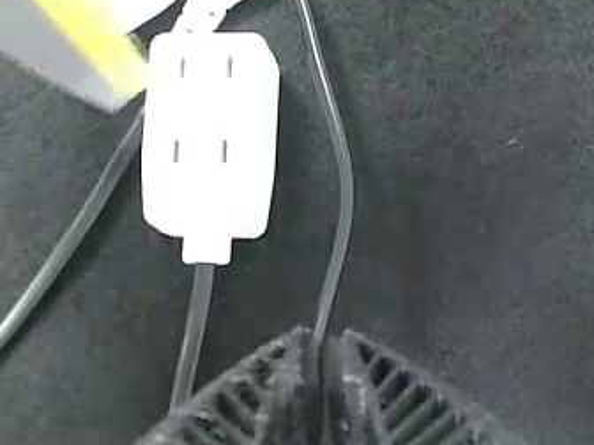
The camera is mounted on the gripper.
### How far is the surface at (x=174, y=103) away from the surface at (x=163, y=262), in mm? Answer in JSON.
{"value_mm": 41}

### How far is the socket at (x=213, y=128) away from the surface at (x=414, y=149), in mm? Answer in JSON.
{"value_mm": 52}

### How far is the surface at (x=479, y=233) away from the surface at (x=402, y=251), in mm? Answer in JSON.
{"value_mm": 20}

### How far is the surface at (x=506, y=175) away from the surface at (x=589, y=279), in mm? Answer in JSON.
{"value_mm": 34}

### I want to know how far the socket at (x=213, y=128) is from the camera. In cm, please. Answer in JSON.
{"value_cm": 19.6}

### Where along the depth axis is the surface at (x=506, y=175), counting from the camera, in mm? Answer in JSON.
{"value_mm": 202}

